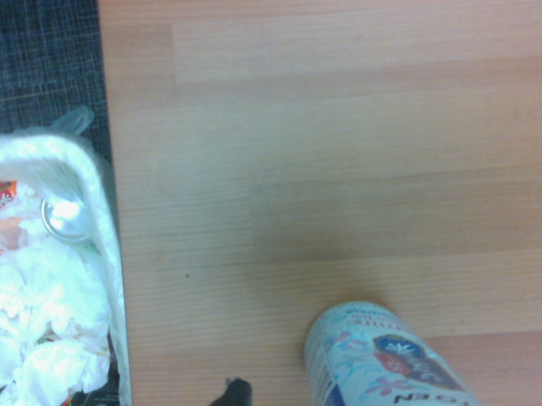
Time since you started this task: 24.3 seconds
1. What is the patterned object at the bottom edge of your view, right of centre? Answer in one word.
Can
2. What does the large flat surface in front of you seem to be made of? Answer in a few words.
Light brown wood
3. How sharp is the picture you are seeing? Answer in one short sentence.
The picture is somewhat soft and grainy rather than crisp.
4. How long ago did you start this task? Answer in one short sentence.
I started this task 24.3 seconds ago.
5. Give me the range from the camera to the trash bin at pixel 95,194. Report lengths in cm. Just the number.
35.5
6. What's the depth to the can at pixel 385,360? Report lengths in cm. Just the number.
18.2
